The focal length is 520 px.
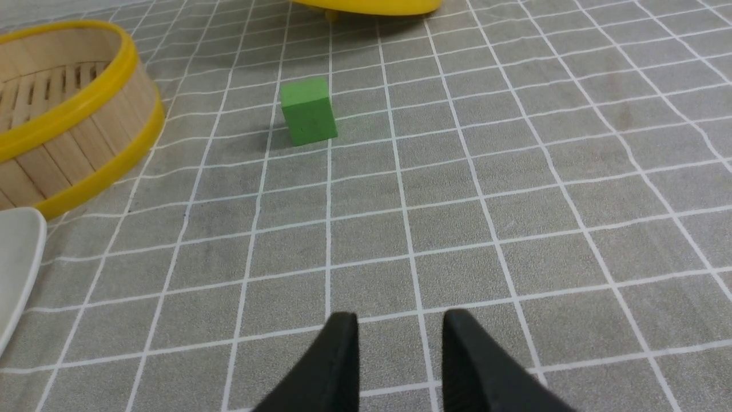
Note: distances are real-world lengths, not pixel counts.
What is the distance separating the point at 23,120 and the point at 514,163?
407 millimetres

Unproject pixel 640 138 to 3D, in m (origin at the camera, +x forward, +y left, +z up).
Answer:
(0.351, -0.178, 0.052)

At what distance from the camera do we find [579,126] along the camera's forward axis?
37.0 cm

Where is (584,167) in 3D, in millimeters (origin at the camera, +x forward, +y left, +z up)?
(337, -134, 31)

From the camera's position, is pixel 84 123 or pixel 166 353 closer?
pixel 166 353

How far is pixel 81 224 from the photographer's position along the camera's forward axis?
1.206 ft

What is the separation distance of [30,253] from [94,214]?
0.058m

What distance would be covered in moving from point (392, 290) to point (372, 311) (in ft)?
0.056

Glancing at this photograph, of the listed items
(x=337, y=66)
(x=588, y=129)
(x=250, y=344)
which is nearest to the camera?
(x=250, y=344)

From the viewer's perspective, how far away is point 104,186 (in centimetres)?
39.8

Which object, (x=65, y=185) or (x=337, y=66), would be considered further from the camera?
(x=337, y=66)

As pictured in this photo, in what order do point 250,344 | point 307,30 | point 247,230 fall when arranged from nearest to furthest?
1. point 250,344
2. point 247,230
3. point 307,30

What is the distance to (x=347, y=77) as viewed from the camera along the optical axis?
0.475 m

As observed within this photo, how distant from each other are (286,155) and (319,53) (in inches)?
6.72

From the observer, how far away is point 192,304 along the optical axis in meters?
0.300

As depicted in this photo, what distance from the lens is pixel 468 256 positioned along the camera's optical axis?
0.969ft

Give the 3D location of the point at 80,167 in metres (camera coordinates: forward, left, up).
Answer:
(0.381, 0.217, 0.035)

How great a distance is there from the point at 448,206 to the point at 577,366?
0.126 m

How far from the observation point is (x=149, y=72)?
1.791 feet

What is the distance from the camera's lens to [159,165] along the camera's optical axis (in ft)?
1.355

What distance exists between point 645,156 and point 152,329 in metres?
0.319

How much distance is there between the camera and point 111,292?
316 mm

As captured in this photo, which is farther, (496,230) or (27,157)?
(27,157)
